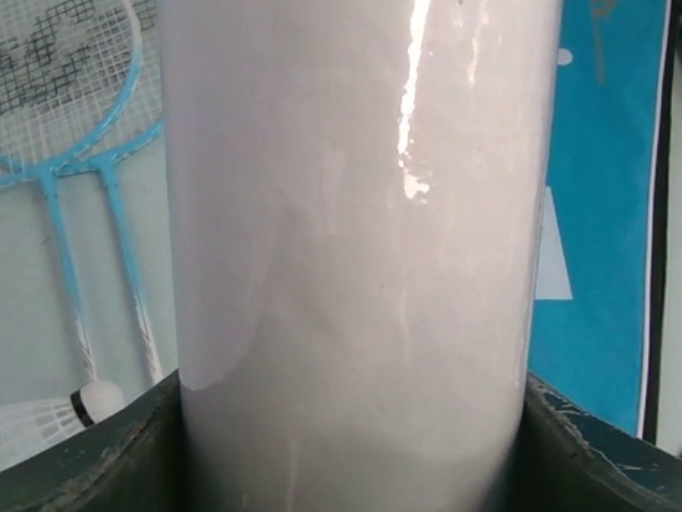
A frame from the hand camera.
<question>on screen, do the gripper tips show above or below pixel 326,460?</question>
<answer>Above.</answer>
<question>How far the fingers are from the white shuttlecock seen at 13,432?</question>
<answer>Approximately 26.6 centimeters.</answer>
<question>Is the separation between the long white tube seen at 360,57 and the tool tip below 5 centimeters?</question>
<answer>no</answer>
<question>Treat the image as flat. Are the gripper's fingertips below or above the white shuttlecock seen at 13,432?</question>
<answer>Above.</answer>
